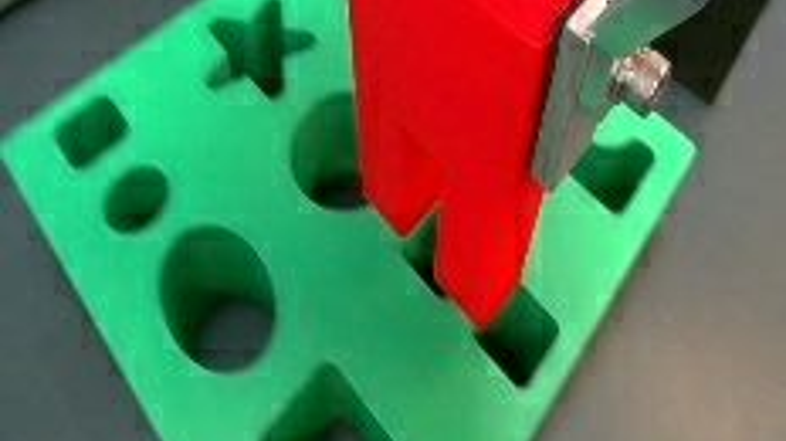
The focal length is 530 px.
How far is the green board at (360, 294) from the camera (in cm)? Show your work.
Real span ~ 23.9 cm
Opposite edges: (52, 105), (546, 409)
Apparent span = sqrt((546 - 52)**2 + (409 - 105)**2) = 580 px
Distance from the camera = focal length * real span / apparent span = 530 * 23.9 / 580 = 21.8 cm
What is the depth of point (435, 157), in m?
0.157
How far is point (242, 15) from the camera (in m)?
0.278
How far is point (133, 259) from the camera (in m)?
0.211
